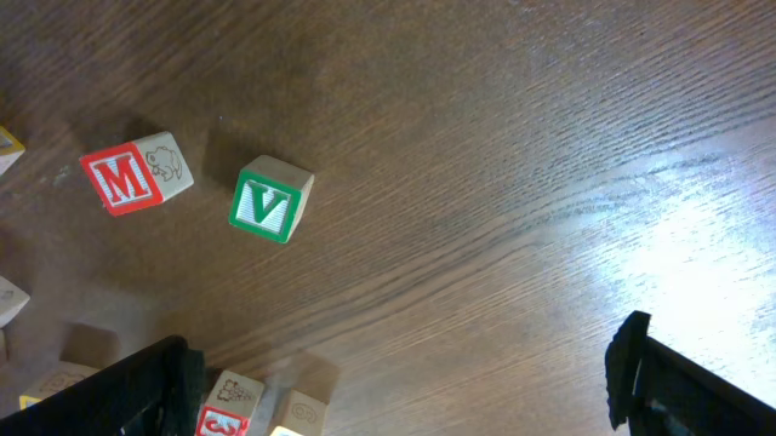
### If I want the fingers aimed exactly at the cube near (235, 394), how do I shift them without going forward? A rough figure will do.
left 97 millimetres; down 138 millimetres

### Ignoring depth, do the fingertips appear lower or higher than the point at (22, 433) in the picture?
higher

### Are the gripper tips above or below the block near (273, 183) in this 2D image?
below

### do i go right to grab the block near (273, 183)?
nope

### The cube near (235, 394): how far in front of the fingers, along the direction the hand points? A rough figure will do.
110 millimetres

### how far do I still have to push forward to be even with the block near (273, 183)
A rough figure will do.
98 millimetres

